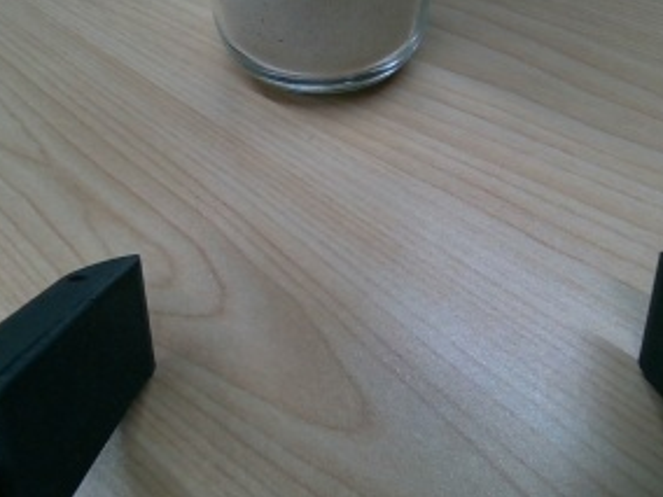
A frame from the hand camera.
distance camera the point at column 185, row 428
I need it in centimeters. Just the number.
11
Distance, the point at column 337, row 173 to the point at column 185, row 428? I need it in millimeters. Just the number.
80
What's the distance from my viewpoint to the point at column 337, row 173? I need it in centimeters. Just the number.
15
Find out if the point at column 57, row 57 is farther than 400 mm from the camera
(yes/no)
No.
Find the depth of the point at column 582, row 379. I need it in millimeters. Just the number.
114
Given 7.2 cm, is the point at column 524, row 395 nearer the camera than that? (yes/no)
No.
